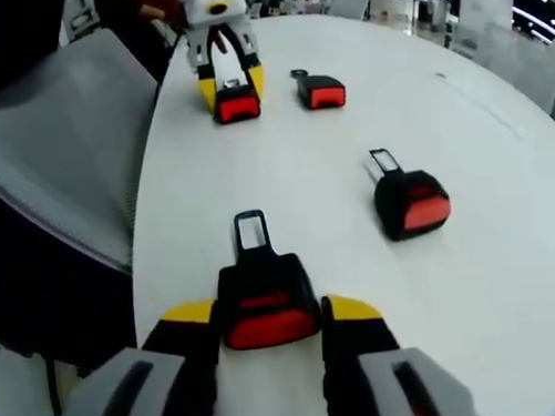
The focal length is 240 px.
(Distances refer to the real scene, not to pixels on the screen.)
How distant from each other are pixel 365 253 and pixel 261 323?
0.09m

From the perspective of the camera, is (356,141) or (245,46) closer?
(356,141)

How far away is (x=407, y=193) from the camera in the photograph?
0.460 ft

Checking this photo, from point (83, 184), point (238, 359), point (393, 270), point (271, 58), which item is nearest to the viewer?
point (238, 359)

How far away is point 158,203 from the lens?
0.631 feet

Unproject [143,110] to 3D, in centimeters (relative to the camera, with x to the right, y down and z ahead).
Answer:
(-23.2, -16.9, 33.3)

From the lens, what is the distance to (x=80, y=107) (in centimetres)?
17.9

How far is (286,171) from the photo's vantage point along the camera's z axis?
0.20m

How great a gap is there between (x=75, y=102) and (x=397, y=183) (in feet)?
1.08

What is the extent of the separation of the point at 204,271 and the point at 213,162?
0.11 meters

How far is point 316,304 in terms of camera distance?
0.360 feet

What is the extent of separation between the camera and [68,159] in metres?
0.15

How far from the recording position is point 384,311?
0.406 ft

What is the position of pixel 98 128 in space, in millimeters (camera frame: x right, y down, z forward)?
(-213, -93, 207)

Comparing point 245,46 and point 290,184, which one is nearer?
point 290,184

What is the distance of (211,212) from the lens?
0.18 m

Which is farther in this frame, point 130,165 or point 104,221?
point 130,165

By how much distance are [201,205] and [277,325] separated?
0.12 metres

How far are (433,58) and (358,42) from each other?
262 mm

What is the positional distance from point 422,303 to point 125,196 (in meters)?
0.29

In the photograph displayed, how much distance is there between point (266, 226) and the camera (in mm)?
160

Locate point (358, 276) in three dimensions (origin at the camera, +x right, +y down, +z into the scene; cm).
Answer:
(5.2, 4.4, 14.1)

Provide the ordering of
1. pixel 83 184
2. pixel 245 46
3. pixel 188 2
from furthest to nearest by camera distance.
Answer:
1. pixel 245 46
2. pixel 188 2
3. pixel 83 184
